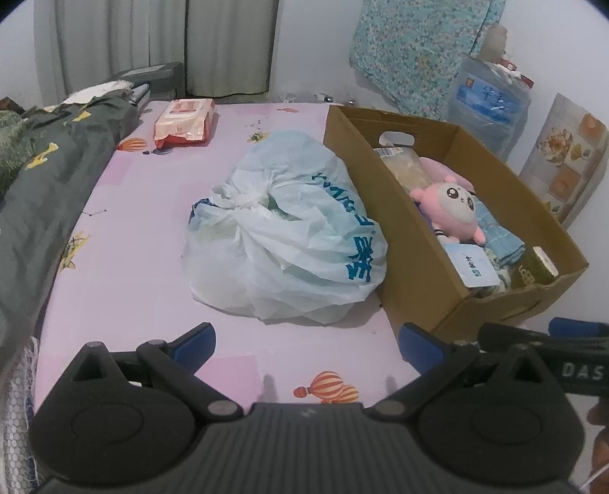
**What's the depth of pixel [335, 466] in this frame?
(1) 3 cm
(2) 4 cm**
2

**Judging from the image, how far is pixel [445, 164] from pixel [295, 101]?
(1) 91 cm
(2) 169 cm**
2

**depth from camera for pixel [211, 140]
(1) 178 cm
(2) 96 cm
(3) 52 cm
(4) 331 cm**
3

**how far is it pixel [124, 96] to pixel [180, 268]
(1) 54 cm
(2) 35 cm
(3) 22 cm**
1

**camera to pixel [257, 379] distance pls
(1) 24 cm
(2) 9 cm
(3) 15 cm
(4) 5 cm**
1

**Under 71 cm from the camera, pixel [445, 164]?
(1) Yes
(2) No**
1

**What's the depth to pixel [180, 268]?
(1) 96 cm
(2) 54 cm
(3) 171 cm
(4) 30 cm**
4

